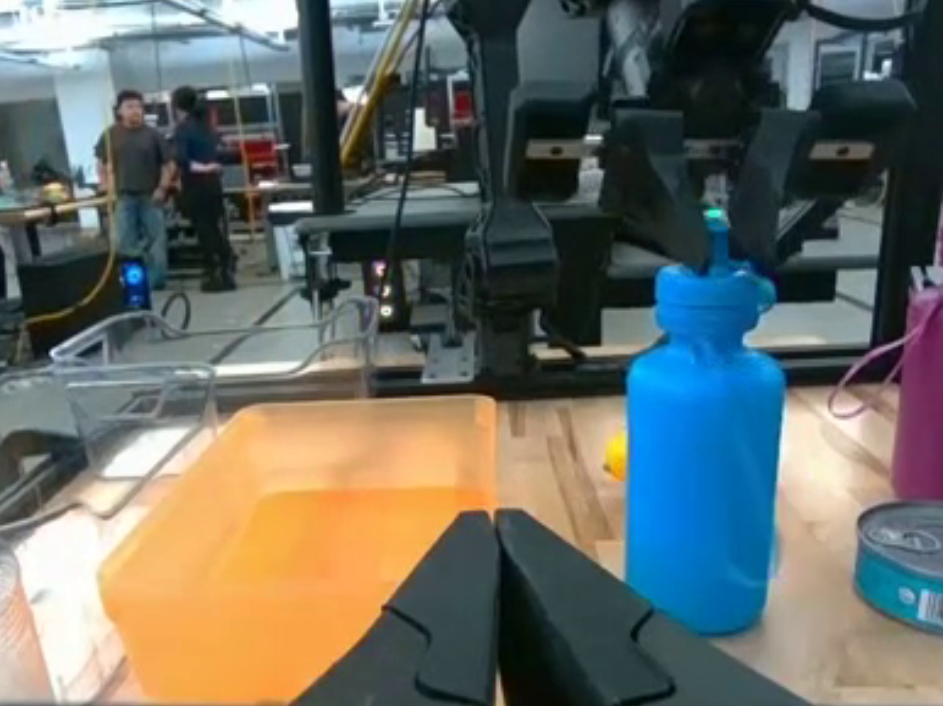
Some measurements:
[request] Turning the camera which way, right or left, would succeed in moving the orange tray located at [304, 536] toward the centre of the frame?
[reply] left
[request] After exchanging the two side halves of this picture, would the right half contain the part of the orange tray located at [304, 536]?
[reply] yes
